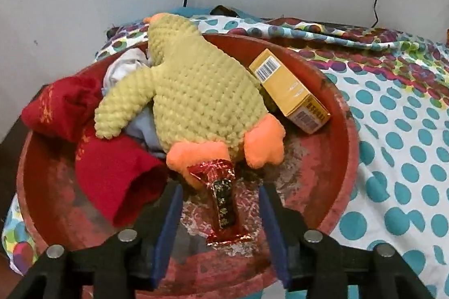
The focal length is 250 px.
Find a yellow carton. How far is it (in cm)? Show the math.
Location: (289, 89)
Opposite edges: (275, 105), (300, 81)
Apparent size = sqrt((300 - 275)^2 + (105 - 81)^2) = 35 px
True size: about 3.1 cm
Distance = focal length * true size / apparent size = 250 * 3.1 / 35 = 22.1 cm
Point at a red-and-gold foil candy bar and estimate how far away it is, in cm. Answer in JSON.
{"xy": [224, 207], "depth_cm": 16.0}
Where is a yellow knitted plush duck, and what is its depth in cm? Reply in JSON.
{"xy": [200, 93], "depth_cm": 18.5}
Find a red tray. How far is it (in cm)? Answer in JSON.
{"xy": [344, 122], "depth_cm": 20.3}
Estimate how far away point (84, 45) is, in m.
0.544
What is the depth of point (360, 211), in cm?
17.3
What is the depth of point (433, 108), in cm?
26.0
